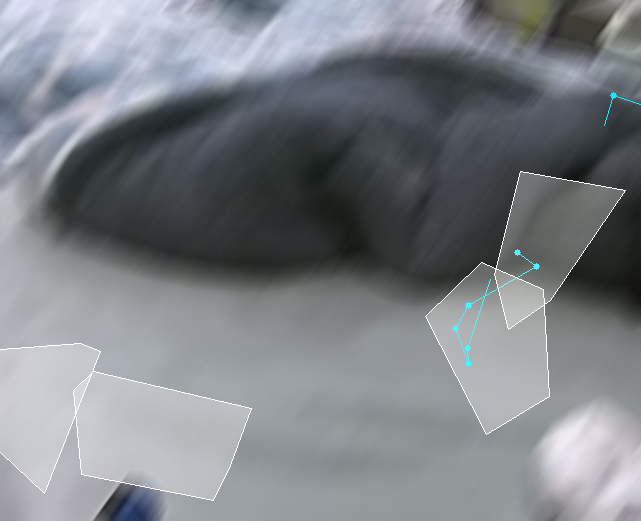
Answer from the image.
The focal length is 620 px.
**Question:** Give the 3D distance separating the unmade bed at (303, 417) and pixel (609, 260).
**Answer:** 27.0 centimetres

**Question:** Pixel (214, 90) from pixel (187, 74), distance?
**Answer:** 10.9 centimetres

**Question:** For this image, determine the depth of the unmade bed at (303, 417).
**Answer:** 31.7 centimetres

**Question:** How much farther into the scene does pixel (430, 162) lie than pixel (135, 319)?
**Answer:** 10.1 centimetres

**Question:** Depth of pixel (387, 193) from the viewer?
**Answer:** 43.1 centimetres

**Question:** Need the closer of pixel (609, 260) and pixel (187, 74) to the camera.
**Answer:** Pixel (609, 260)

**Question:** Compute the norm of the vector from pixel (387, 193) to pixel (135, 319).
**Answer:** 19.3 centimetres

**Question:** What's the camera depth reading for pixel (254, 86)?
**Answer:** 50.8 centimetres

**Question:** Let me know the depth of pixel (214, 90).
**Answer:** 48.7 centimetres

